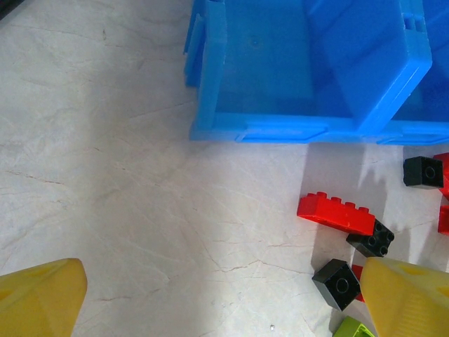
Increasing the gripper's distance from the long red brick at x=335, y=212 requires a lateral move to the left.
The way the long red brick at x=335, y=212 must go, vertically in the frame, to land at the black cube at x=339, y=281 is down.
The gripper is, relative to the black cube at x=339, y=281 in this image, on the left.
